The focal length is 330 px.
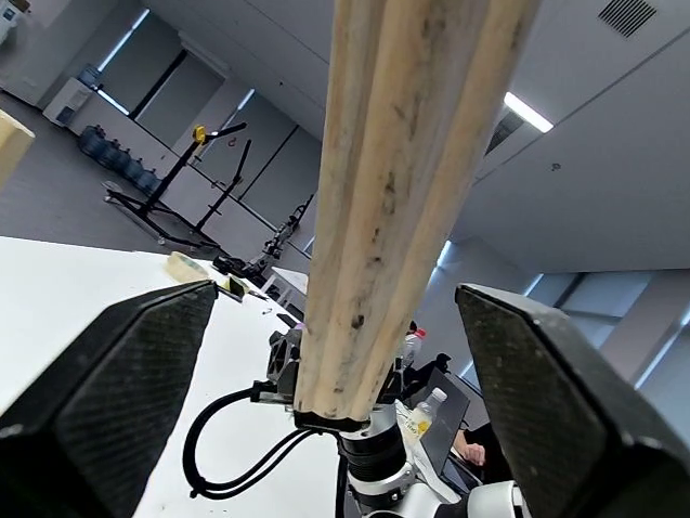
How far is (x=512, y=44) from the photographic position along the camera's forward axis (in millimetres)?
84

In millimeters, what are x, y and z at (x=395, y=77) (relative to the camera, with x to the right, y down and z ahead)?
(13, -44, 83)

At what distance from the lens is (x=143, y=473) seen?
0.066 m

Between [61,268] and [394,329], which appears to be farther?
[61,268]

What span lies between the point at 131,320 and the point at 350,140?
0.239ft

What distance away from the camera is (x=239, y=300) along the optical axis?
1.056 m

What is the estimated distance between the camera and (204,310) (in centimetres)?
9.4

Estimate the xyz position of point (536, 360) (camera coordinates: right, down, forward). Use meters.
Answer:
(0.036, 0.019, 0.061)

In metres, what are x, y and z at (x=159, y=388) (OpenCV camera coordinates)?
(-0.041, 0.029, 0.072)

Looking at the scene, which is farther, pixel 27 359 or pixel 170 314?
pixel 27 359

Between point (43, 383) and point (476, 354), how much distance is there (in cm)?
9.0

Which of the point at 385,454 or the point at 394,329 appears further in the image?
the point at 385,454

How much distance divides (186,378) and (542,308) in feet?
0.292

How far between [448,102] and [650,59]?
6.716 feet

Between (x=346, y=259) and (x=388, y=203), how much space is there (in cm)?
2.4

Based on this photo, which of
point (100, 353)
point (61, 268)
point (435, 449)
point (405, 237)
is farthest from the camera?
point (435, 449)

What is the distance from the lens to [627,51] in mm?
1466

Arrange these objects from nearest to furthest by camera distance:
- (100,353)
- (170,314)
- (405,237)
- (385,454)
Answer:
(100,353) < (170,314) < (405,237) < (385,454)

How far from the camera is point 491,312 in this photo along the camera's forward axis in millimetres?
80

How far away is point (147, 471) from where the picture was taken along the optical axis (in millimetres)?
69

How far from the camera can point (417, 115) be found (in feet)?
0.287

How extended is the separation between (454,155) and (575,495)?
8.3 centimetres

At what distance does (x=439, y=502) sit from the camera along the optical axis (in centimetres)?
33.2
